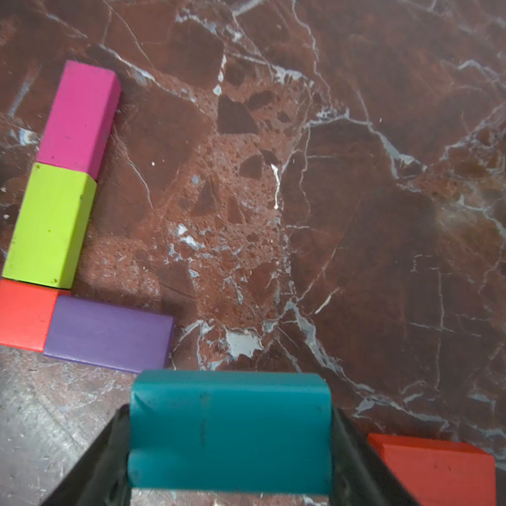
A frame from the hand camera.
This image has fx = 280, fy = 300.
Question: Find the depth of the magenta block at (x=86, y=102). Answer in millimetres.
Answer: 161 mm

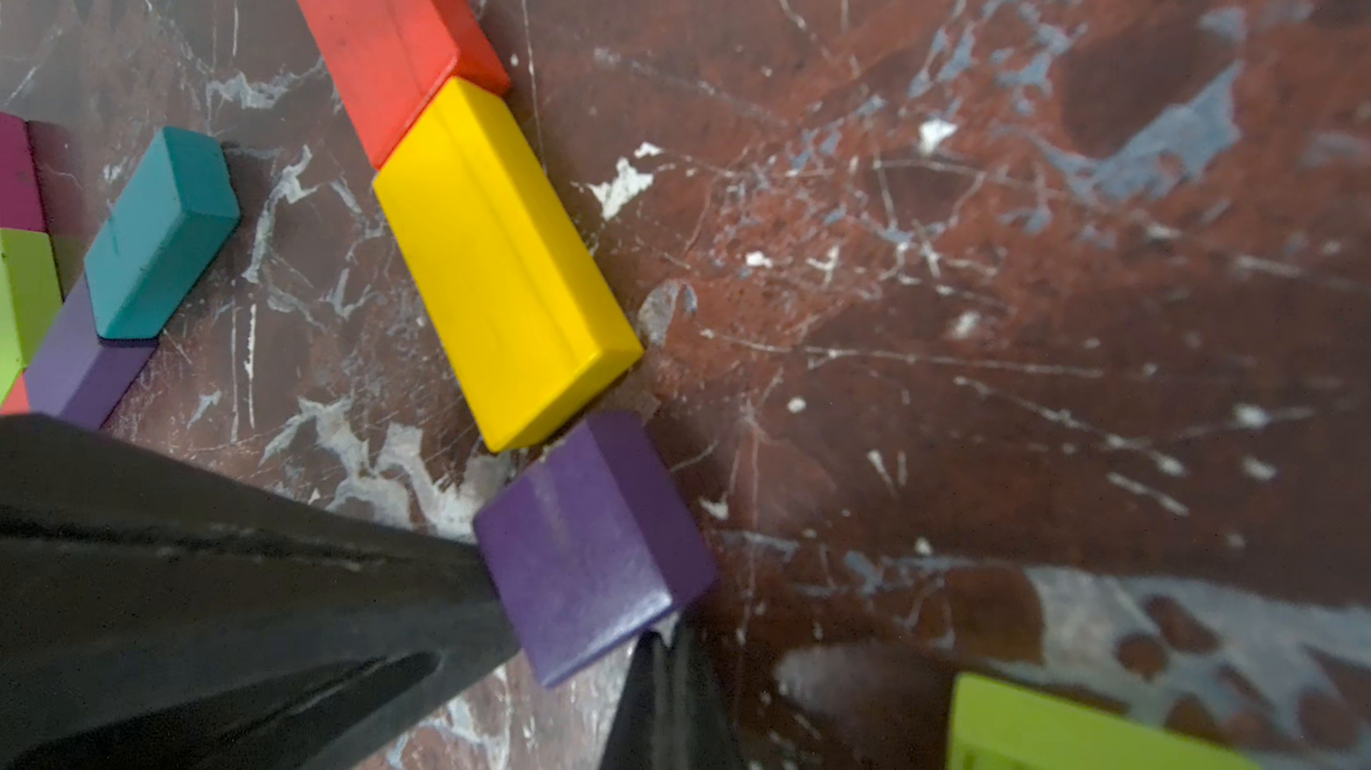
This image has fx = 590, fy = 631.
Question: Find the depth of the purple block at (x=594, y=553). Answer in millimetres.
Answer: 89 mm

